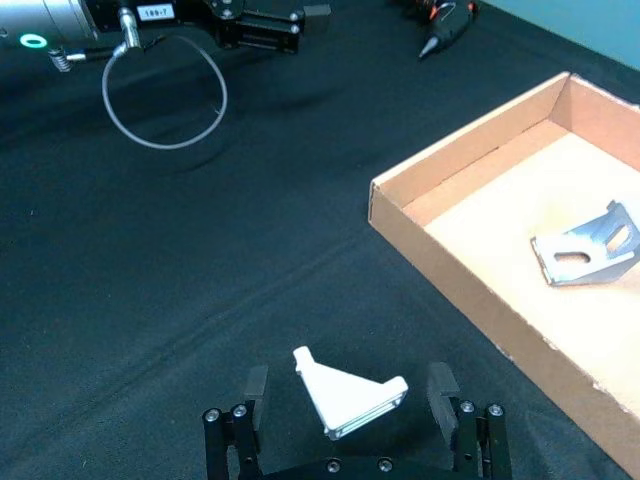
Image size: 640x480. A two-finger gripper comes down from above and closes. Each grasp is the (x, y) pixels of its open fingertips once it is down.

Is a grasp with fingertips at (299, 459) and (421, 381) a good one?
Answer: Yes

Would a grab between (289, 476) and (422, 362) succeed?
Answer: Yes

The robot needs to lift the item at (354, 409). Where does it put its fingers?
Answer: [[274, 375], [421, 398]]

